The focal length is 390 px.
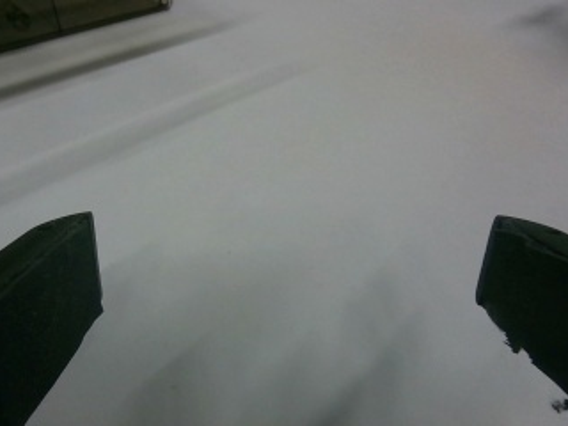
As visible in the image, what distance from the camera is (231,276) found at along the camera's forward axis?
13.9 cm

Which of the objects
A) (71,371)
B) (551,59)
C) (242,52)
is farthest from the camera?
(551,59)

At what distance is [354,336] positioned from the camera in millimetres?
133

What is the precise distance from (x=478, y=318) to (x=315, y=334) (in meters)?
0.063

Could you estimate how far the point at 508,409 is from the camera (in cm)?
12.7

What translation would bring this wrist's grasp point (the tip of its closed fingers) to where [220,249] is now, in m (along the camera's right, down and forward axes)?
(-0.025, 0.007, 0.032)

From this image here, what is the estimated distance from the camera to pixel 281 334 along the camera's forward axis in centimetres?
12.8

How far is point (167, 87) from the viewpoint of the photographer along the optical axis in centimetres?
20.6

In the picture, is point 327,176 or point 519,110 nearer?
point 327,176

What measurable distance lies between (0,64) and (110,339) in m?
0.175

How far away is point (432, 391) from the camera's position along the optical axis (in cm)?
12.6

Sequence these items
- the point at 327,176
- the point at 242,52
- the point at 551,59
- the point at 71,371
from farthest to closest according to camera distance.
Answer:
1. the point at 551,59
2. the point at 242,52
3. the point at 327,176
4. the point at 71,371

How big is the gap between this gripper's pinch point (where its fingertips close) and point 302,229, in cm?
4.7

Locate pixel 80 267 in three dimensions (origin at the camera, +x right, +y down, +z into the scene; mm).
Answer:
(-41, 11, 74)

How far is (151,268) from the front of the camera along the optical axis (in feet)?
0.441

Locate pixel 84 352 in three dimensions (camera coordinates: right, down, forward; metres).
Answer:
(-0.061, 0.043, 0.112)

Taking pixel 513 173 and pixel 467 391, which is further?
pixel 513 173

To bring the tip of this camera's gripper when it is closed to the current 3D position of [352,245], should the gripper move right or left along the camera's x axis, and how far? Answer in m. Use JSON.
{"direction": "right", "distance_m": 0.027}

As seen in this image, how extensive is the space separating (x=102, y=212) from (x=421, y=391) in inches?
5.13

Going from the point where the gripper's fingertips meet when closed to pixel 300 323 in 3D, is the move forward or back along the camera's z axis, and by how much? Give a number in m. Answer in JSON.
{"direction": "forward", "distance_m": 0.019}

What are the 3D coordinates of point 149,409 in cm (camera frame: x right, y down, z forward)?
(-3.8, 5.6, 10.6)

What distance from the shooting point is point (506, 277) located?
0.083 meters

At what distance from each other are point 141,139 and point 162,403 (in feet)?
0.386

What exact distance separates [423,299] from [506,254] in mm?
70

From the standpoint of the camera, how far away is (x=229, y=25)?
26.6 cm

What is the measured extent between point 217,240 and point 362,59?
0.181 meters

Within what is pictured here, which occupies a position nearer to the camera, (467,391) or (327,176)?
(467,391)
